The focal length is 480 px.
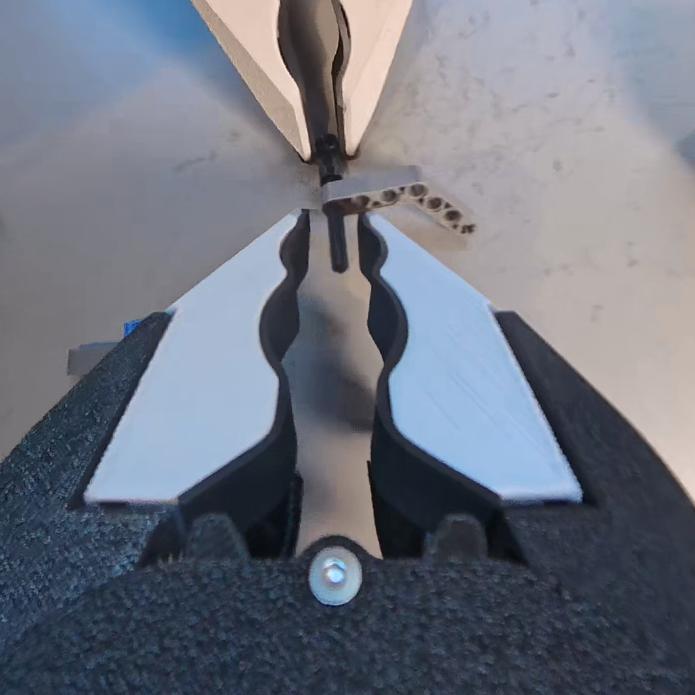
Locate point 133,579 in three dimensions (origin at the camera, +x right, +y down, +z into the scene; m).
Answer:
(-0.023, 0.023, 0.056)

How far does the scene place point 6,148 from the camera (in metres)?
0.157

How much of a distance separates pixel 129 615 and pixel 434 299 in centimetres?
7.0

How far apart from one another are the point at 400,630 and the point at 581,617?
0.018 m

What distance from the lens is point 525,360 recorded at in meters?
0.086

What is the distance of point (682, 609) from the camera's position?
59 millimetres

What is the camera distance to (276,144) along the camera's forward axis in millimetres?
155

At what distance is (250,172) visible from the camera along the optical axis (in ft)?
0.511

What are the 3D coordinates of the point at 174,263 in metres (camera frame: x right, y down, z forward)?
(-0.059, -0.031, 0.158)

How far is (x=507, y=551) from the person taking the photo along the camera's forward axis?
6.7cm

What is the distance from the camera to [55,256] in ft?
0.521

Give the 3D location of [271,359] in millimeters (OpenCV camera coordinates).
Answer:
(-13, 1, 85)

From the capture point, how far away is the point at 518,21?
150mm

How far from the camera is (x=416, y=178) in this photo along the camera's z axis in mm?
142
